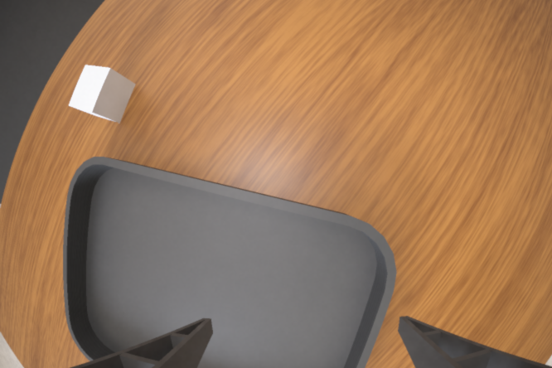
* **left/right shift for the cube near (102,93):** Left 16.3 centimetres.
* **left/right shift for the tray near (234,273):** Left 5.3 centimetres.
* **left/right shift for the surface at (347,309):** Right 3.3 centimetres.
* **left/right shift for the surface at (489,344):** Right 18.3 centimetres.
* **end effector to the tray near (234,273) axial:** 9.6 centimetres.
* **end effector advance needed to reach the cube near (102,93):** 7.2 centimetres.
